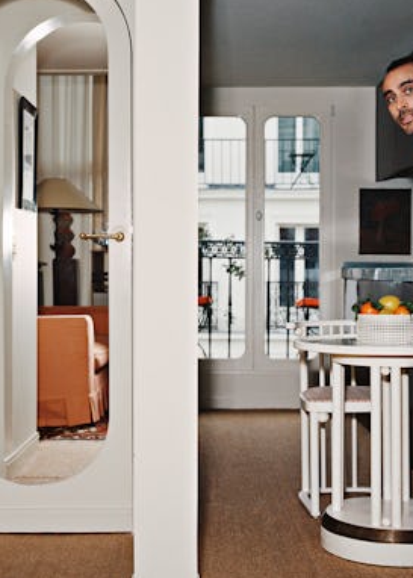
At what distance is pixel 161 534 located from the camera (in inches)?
114

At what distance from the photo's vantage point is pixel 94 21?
3.98 meters

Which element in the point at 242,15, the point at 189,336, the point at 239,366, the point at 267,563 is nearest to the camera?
the point at 189,336

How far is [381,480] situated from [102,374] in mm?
1169

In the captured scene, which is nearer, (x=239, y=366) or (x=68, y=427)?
(x=68, y=427)

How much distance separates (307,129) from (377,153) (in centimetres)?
58

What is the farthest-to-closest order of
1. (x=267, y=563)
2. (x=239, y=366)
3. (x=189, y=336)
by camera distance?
(x=239, y=366), (x=267, y=563), (x=189, y=336)

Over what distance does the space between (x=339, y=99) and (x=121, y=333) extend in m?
4.17

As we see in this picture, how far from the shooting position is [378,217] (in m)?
7.58

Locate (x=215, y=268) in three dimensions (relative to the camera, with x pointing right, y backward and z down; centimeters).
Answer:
(7, -766, -16)

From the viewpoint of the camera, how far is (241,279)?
7.65 m

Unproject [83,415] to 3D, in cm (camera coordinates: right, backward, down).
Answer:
(-49, -398, 51)

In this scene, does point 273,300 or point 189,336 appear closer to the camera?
point 189,336

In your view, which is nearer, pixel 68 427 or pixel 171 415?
pixel 171 415

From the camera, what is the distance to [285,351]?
764cm

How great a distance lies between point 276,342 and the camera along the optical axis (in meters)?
7.63

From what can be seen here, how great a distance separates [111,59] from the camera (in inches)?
155

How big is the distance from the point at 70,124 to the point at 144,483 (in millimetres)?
1752

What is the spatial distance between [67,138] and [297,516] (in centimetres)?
188

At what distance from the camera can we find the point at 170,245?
2.87m

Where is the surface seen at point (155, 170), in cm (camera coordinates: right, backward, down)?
(-15, -285, -35)

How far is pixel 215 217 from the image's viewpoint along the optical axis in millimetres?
7601

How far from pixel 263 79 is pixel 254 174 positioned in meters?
0.74
